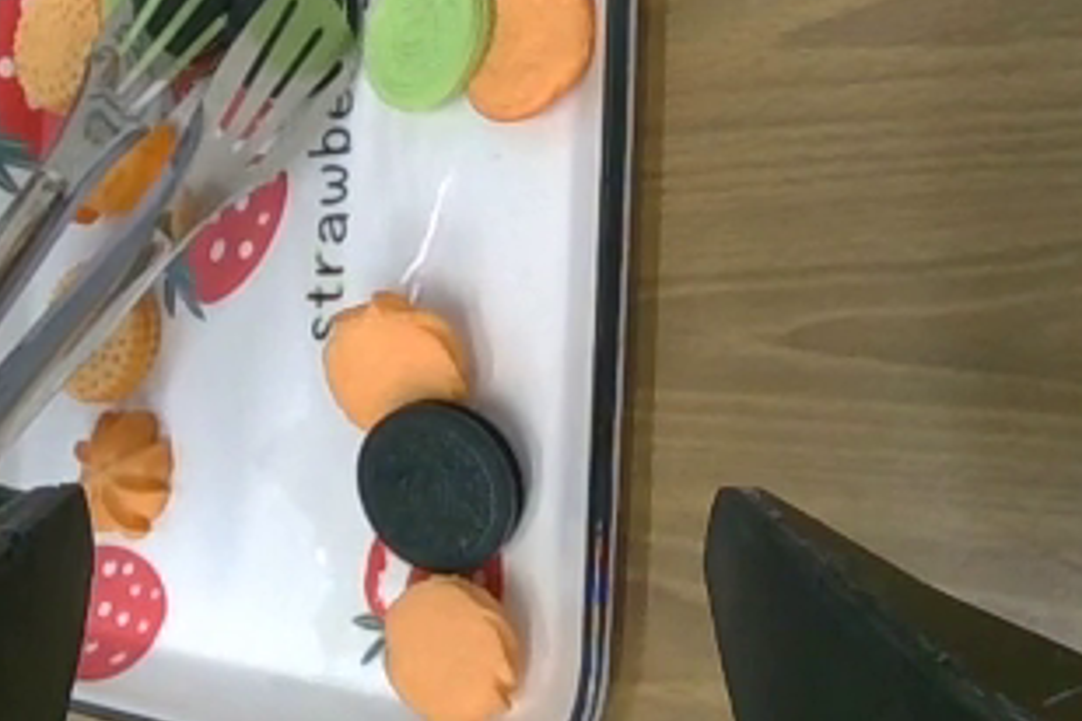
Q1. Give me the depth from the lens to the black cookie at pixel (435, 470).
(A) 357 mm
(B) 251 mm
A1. (A) 357 mm

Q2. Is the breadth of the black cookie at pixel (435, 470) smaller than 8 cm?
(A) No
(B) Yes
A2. (B) Yes

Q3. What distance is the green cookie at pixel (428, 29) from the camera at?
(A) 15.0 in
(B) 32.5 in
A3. (A) 15.0 in

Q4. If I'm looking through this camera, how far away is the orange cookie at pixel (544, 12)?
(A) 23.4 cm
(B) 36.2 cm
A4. (B) 36.2 cm

